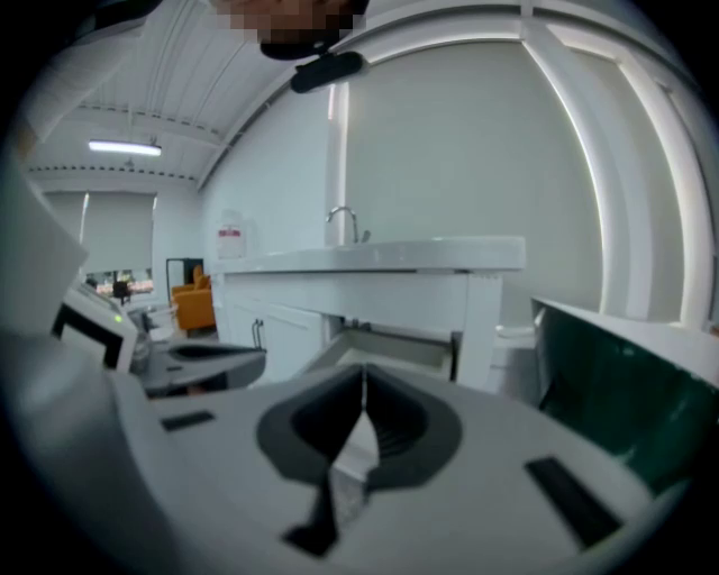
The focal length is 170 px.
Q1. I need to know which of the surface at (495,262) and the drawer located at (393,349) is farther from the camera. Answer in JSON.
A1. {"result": "drawer located at (393,349)"}

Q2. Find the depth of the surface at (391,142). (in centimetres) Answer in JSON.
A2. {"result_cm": 86.6}

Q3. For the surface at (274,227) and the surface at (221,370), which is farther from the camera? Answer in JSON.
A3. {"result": "surface at (274,227)"}

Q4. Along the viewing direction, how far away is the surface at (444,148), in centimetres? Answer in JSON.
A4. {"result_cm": 73.5}

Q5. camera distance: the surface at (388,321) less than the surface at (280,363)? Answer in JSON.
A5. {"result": true}

